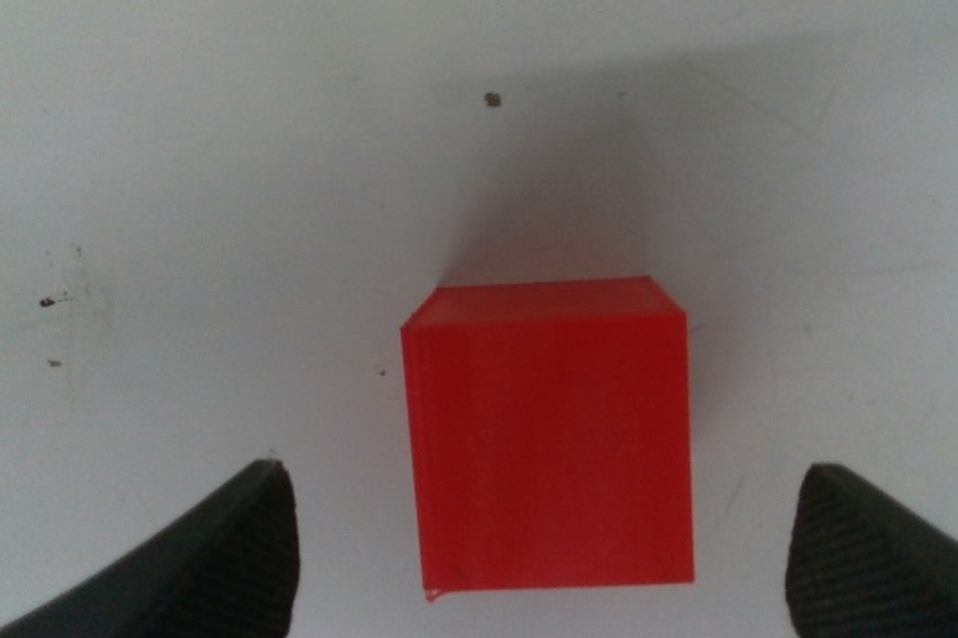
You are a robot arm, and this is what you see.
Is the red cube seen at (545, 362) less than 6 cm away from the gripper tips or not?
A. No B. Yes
B
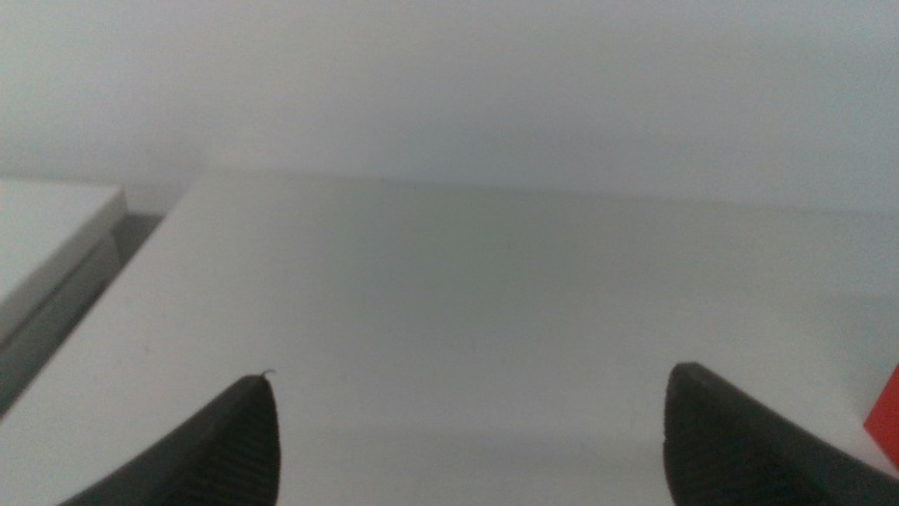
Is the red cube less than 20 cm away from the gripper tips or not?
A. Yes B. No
B
